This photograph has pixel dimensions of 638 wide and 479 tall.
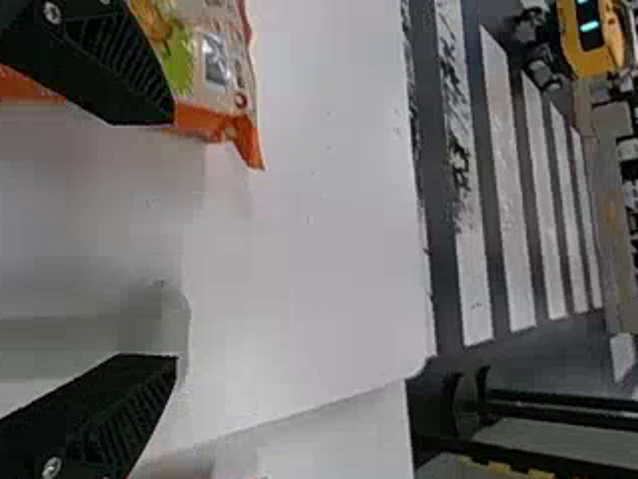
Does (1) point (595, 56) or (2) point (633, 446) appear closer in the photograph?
(2) point (633, 446)

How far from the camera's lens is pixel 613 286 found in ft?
18.505

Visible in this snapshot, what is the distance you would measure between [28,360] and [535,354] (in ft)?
11.585

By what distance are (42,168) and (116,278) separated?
3.17 inches

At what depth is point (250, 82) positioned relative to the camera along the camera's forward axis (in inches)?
12.36

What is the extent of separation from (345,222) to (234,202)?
0.147 metres

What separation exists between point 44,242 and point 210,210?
0.119 metres

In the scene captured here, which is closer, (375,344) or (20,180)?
(20,180)

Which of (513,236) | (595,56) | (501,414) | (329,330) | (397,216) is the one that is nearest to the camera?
(329,330)

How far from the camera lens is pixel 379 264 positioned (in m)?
0.513

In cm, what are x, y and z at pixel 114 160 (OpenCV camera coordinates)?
(-13.9, -5.4, 30.0)

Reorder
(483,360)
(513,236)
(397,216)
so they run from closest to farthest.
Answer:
1. (397,216)
2. (483,360)
3. (513,236)

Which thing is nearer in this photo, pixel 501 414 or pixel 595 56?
pixel 501 414

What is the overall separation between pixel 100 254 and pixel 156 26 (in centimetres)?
14.8

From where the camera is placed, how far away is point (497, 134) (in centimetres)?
314.9

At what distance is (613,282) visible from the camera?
18.565ft

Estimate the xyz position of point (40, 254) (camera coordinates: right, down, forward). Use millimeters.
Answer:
(-165, 9, 262)

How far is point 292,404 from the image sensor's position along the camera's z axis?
0.392 meters

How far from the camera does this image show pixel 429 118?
2345 mm

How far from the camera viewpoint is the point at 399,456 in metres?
0.575

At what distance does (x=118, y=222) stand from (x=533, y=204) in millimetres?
3839

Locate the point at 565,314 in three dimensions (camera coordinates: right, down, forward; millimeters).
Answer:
(2288, 696, 3918)

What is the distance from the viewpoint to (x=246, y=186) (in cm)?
38.0
